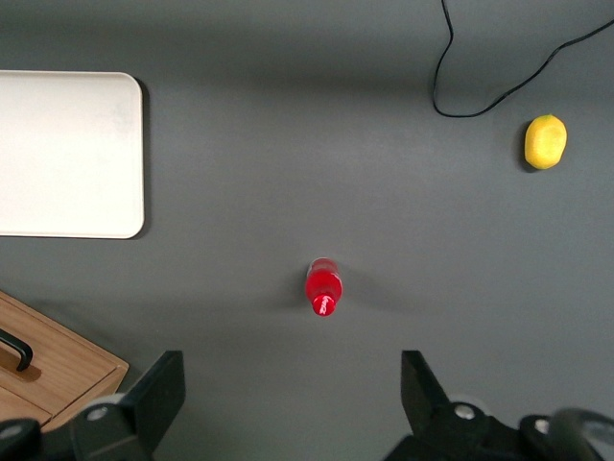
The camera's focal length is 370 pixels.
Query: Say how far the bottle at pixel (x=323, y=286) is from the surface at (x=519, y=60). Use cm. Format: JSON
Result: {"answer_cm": 47.9}
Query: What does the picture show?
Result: A gray surface holds a pale tray, a red bottle-like object, a yellow lemon-like object, a black cable and part of a wooden piece with a black handle, with dark gripper parts at the bottom edge.
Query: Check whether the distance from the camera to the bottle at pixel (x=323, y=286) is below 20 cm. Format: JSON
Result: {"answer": false}
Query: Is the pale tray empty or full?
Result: The part of the tray in view is empty.
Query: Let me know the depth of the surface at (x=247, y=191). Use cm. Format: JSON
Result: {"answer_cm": 61.0}
